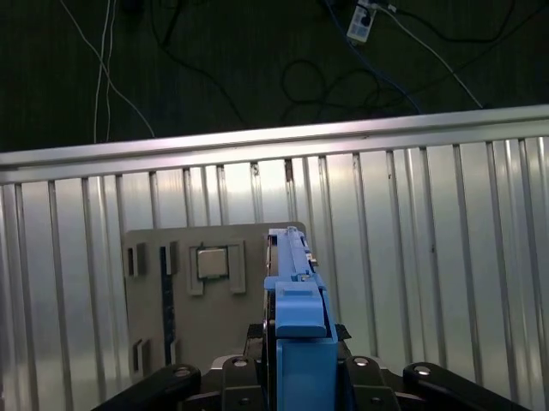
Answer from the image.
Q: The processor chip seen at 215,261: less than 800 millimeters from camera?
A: Yep.
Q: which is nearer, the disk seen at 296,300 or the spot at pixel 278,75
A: The disk seen at 296,300.
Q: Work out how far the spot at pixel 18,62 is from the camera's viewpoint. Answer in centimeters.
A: 125.6 centimeters.
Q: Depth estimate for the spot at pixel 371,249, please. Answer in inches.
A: 15.7 inches.
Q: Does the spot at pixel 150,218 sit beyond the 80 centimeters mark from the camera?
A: Nope.
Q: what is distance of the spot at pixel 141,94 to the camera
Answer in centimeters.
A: 125.0 centimeters.
